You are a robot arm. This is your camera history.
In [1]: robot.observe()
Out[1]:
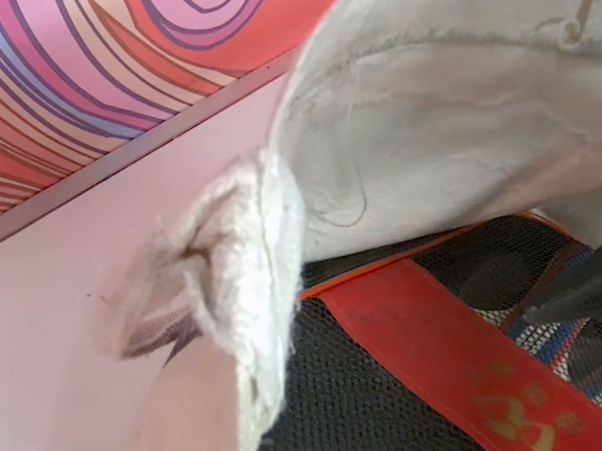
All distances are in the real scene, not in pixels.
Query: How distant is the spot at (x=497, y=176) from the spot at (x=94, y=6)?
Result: Approximately 12.8 in.
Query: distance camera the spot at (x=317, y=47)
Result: Depth: 6.4 in.
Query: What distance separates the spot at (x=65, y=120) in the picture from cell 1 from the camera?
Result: Somewhere near 17.8 in.
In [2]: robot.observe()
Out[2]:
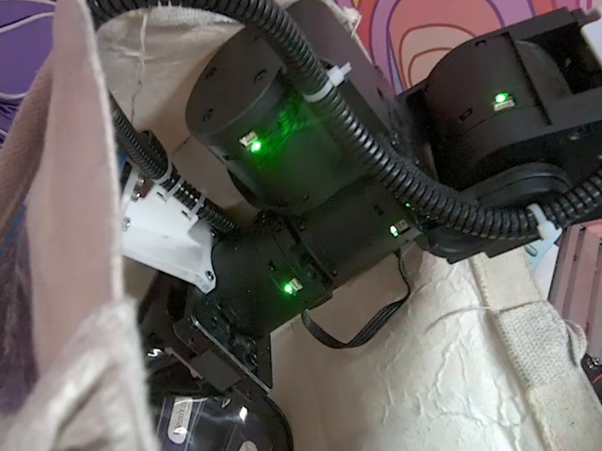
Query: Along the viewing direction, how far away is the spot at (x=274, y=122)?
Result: 6.7 in.
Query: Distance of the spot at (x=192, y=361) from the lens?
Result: Roughly 9.0 in from the viewpoint.
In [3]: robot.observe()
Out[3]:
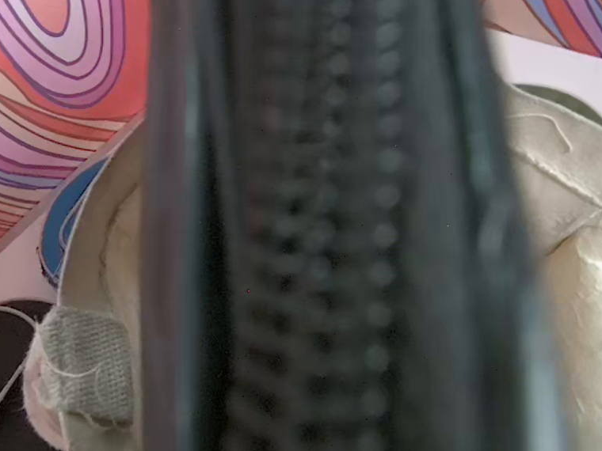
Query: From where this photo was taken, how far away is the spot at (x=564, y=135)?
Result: I'd say 11.1 in.
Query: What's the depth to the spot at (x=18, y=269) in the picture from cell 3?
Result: The camera is 22.1 in from the spot at (x=18, y=269) in the picture from cell 3.
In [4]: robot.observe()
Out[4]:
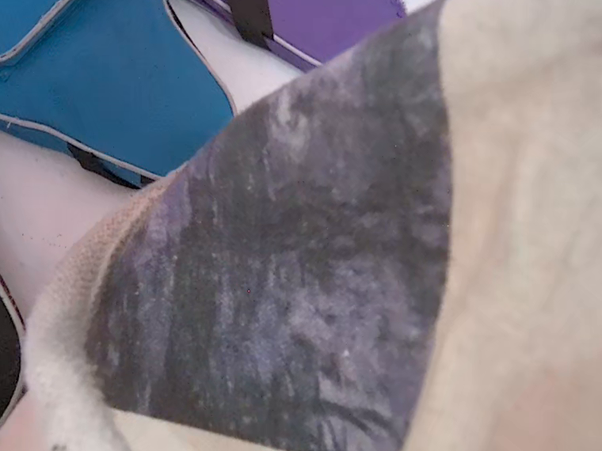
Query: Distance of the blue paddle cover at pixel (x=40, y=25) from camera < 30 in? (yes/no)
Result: yes
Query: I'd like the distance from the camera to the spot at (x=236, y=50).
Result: 18.0 in from the camera.
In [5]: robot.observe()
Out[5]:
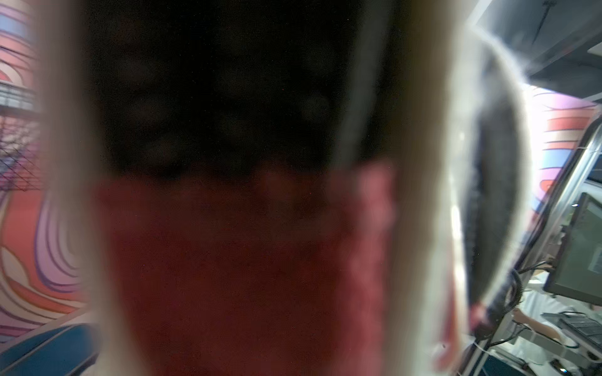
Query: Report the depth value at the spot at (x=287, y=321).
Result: Its depth is about 3.4 in.
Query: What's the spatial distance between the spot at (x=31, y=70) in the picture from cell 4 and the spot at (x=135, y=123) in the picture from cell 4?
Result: roughly 3.3 in
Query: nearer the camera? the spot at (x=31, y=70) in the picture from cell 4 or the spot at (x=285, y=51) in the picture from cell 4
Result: I'd say the spot at (x=31, y=70) in the picture from cell 4.
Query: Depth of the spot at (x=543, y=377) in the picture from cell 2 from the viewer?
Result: That's 10.3 in.
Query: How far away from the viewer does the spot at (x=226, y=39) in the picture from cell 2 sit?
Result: Maybe 6.8 in.
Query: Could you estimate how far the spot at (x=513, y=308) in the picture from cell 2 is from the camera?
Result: It's roughly 10.6 in from the lens.
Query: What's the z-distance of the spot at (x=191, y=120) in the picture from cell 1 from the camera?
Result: I'd say 21.5 in.
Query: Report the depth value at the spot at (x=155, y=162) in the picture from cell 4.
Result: I'd estimate 14.8 in.
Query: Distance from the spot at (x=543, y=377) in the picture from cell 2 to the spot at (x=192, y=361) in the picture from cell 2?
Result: My estimate is 6.4 in.
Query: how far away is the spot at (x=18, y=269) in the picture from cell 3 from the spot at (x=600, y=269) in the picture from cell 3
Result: ~21.3 in
